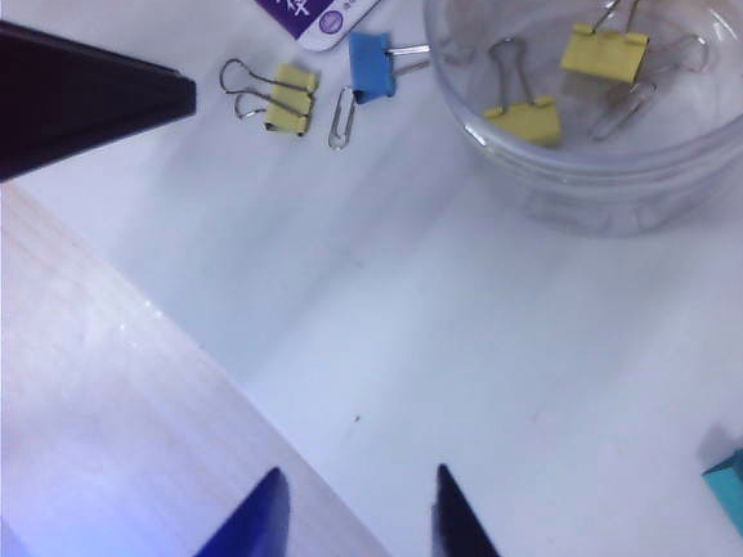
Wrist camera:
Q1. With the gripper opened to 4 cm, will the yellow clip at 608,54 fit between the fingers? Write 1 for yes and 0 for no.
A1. 1

